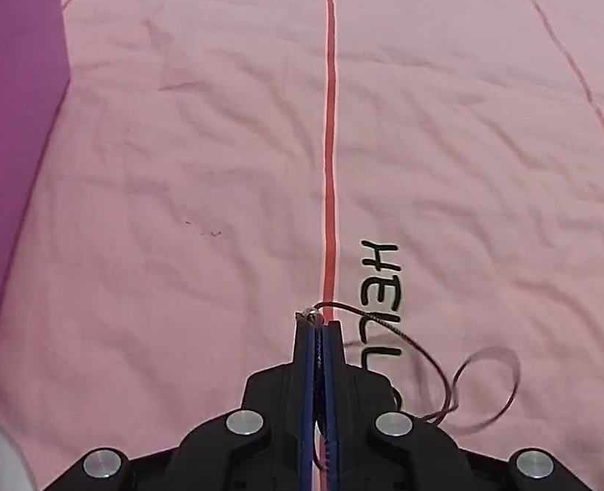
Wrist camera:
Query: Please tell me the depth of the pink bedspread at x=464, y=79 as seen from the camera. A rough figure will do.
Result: 33 cm.
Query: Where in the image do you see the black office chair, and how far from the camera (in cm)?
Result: Not visible.
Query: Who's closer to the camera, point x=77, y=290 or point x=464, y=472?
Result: Point x=464, y=472.
